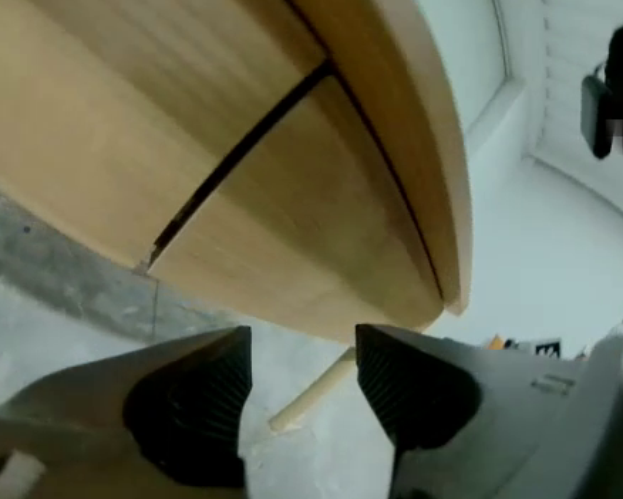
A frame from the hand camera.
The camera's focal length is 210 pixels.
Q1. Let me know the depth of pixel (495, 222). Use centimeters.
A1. 181.8cm

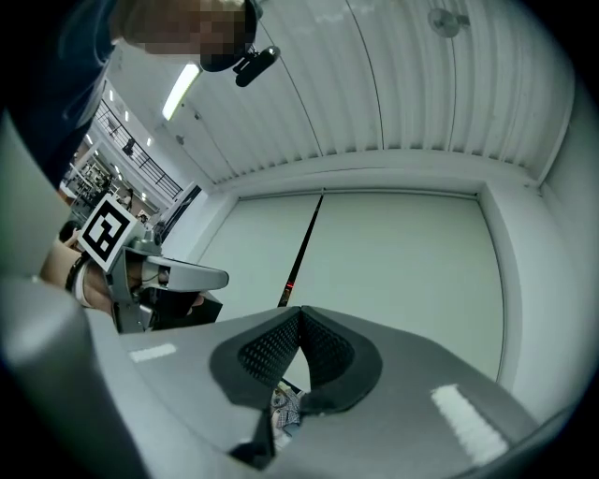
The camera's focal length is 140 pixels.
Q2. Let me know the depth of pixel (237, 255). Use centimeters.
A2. 169.2cm

